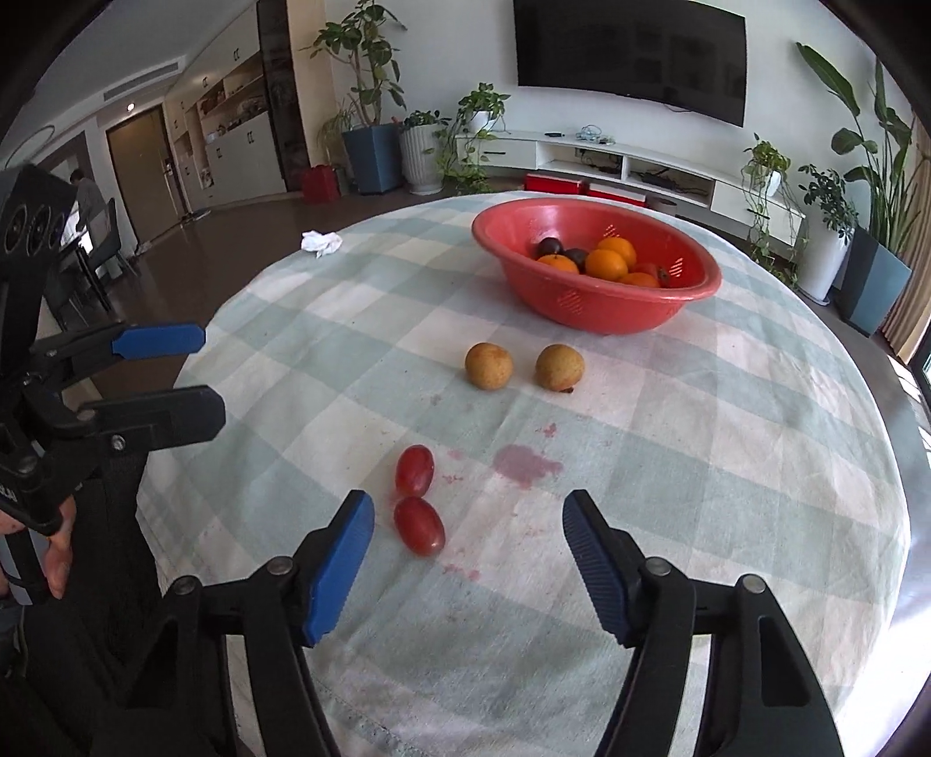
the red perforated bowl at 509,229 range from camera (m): 0.282
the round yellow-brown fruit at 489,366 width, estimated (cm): 2.7
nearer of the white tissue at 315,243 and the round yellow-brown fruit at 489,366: round yellow-brown fruit
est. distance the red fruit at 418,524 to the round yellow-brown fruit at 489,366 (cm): 9.6
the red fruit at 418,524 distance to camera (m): 0.141
